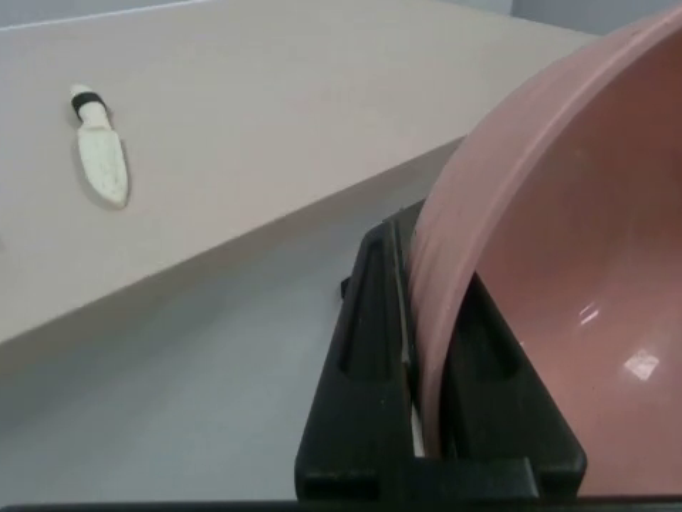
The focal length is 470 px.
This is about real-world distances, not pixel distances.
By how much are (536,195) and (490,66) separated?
1.664ft

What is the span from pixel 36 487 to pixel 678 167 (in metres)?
0.37

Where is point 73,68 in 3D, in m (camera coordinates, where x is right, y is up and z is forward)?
(-0.289, 0.203, 0.528)

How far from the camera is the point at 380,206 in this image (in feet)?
1.21

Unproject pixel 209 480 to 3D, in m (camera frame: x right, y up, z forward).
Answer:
(-0.118, -0.202, 0.428)

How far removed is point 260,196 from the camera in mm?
307

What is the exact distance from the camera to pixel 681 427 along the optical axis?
5.41 inches

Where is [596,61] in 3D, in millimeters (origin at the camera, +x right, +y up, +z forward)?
(41, 31, 73)

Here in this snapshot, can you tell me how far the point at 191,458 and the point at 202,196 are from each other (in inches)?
8.80

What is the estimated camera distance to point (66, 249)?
0.26 meters

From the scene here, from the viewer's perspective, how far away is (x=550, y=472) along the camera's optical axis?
0.06 m

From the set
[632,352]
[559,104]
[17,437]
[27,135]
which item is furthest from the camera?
[27,135]

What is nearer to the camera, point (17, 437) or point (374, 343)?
point (374, 343)

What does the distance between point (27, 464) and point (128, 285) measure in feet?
0.46

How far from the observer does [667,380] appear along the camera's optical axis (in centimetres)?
14.3

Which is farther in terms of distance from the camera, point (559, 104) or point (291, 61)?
point (291, 61)

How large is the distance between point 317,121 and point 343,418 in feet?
1.24

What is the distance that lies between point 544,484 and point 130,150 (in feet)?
1.23

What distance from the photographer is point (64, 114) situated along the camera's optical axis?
1.383 ft

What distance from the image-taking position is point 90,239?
0.27m

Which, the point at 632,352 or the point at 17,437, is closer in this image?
the point at 632,352

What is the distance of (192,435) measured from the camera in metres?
0.38

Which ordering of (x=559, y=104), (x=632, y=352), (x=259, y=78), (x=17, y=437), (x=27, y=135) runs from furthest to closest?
(x=259, y=78)
(x=27, y=135)
(x=17, y=437)
(x=632, y=352)
(x=559, y=104)
